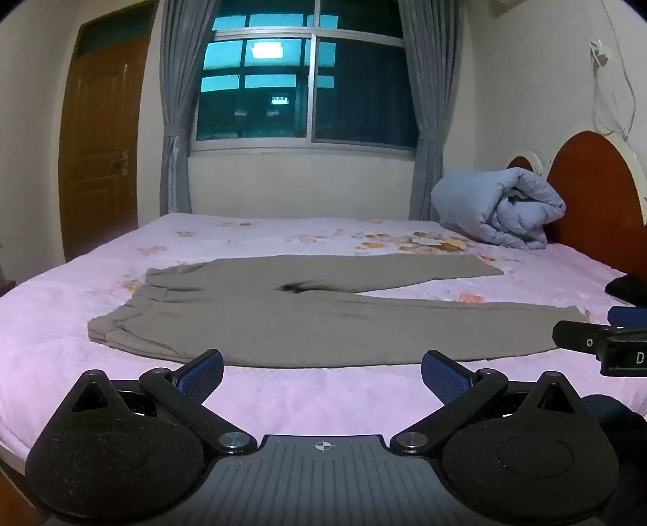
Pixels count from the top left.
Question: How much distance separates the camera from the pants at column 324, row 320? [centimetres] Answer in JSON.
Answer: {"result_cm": 44.3}

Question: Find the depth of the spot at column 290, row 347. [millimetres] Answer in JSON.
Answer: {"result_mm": 365}

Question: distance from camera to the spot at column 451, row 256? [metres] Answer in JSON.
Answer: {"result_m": 0.834}

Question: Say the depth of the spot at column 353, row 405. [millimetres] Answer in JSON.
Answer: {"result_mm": 276}

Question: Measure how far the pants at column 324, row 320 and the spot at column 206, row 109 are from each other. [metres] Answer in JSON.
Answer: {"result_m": 2.024}

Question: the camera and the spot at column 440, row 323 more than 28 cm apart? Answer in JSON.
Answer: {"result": true}

